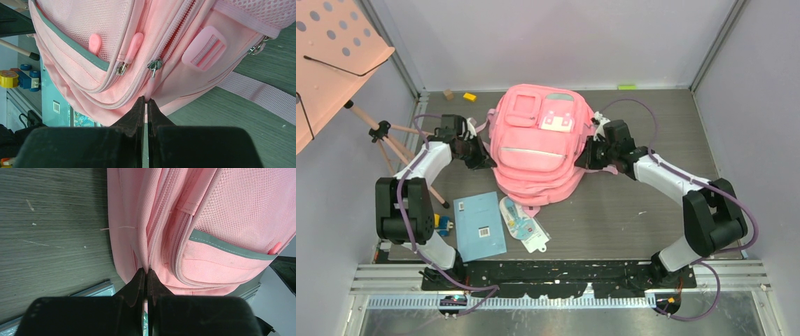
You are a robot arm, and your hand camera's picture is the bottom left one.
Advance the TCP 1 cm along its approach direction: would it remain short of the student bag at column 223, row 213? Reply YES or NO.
YES
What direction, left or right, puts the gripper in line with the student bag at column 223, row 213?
Right
